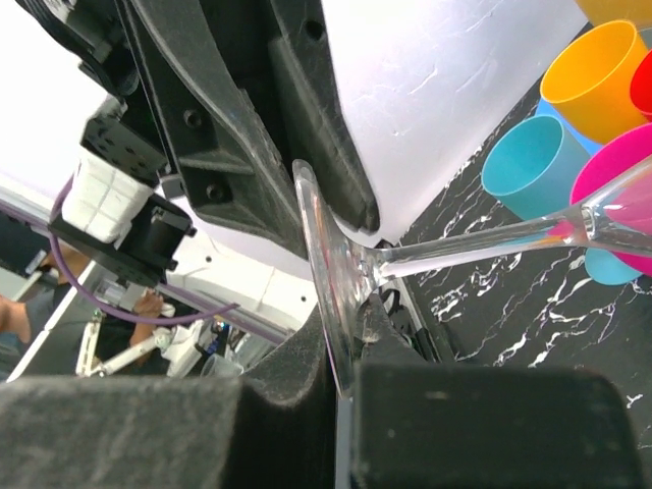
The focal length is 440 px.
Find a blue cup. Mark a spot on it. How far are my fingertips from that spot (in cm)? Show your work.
Where the fingertips would meet: pixel (351, 301), depth ≈ 14.9 cm
Blue cup: pixel (537, 158), depth ≈ 40.7 cm
Forward = object depth - fingertip depth = 40.7 - 14.9 = 25.8 cm
Right of the fingertips ≈ 15.8 cm
Down from the fingertips ≈ -10.1 cm
Distance = √(forward² + right² + down²) = √(25.8² + 15.8² + (-10.1)²) = 31.9 cm
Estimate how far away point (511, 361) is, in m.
0.480
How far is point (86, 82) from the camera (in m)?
0.653
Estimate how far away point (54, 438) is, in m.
0.030
